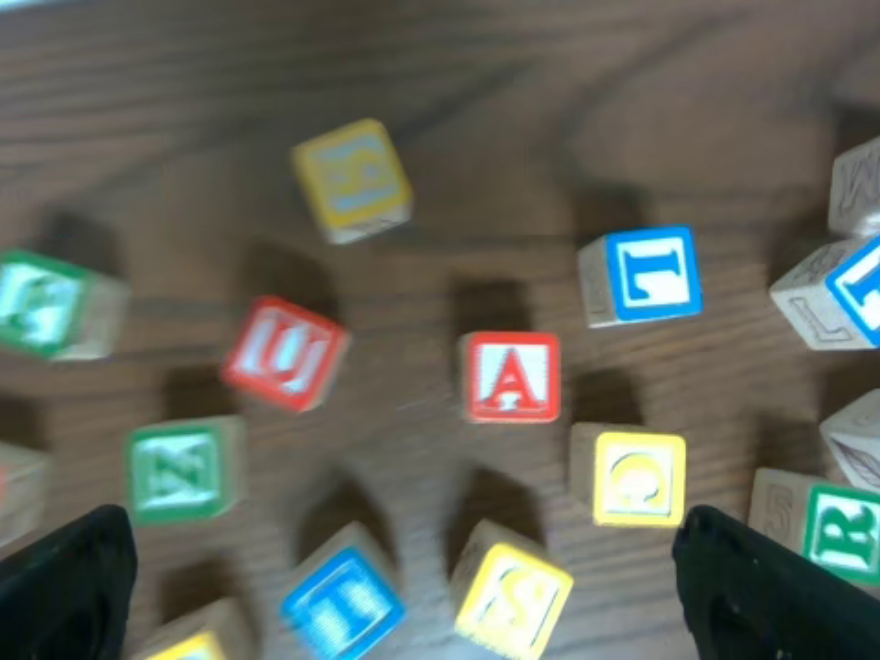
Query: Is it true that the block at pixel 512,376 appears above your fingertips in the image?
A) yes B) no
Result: A)
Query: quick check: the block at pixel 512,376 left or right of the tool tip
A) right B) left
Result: A)
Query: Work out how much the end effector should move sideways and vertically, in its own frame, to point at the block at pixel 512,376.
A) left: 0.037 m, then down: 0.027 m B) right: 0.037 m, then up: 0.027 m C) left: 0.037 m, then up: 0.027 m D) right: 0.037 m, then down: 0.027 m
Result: D)
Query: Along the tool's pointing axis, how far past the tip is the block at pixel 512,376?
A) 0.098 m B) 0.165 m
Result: A)
